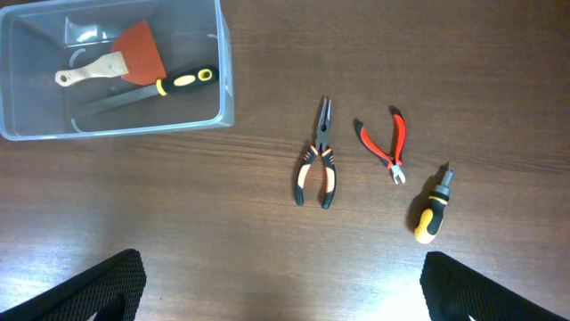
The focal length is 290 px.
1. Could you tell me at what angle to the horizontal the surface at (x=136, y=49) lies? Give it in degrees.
24 degrees
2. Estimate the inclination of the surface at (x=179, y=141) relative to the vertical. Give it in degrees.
90 degrees
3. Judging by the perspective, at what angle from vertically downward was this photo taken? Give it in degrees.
5 degrees
